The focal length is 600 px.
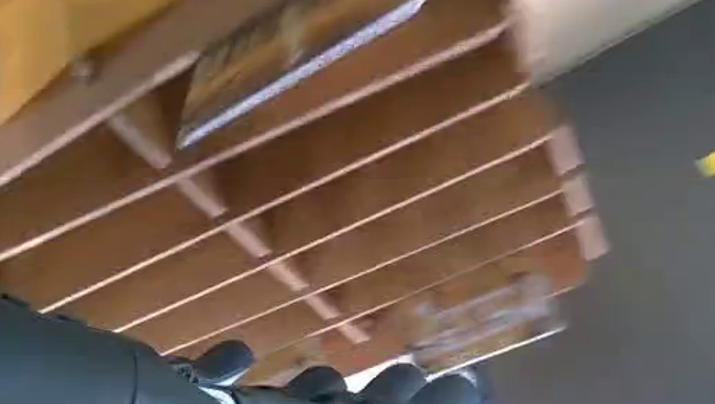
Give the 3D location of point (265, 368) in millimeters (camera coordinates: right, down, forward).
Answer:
(-37, 68, 239)

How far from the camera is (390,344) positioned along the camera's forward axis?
9.57 inches

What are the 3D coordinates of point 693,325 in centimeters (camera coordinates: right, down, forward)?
(14.3, 5.3, 26.1)

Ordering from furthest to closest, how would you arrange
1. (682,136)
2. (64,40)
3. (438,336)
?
(682,136) → (438,336) → (64,40)

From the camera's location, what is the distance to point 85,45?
145 millimetres

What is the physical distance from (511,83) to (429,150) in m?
0.034

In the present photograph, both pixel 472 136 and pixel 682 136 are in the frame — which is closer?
pixel 472 136

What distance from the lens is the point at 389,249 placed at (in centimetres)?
20.6

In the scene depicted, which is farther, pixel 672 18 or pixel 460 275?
pixel 672 18

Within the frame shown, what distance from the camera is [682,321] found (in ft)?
0.863

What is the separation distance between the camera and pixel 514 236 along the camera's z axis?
212mm

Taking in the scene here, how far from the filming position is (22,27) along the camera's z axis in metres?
0.155

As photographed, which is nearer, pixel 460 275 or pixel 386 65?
pixel 386 65

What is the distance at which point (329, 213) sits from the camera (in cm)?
19.2

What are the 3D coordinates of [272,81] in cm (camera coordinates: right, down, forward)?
(-1.5, -2.1, 10.4)

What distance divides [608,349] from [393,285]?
11.4 centimetres

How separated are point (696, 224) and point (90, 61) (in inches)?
10.18

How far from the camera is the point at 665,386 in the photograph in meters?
0.255

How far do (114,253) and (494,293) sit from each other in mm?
128

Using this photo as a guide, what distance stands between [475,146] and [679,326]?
0.150 m

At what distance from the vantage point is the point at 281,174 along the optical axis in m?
0.178

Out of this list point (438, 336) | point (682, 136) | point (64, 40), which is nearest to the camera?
point (64, 40)

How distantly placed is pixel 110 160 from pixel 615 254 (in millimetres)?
229
